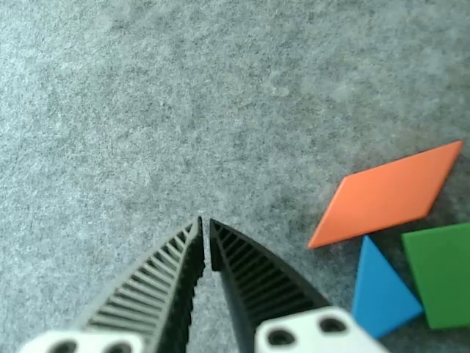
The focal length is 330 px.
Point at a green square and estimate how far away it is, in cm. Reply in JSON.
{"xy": [440, 273], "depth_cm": 12.3}
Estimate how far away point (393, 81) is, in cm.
15.7
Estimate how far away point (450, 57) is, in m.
0.152
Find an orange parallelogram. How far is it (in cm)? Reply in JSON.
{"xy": [389, 193], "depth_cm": 13.2}
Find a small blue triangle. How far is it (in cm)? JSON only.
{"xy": [382, 290], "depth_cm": 12.4}
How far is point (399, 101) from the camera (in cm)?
15.4
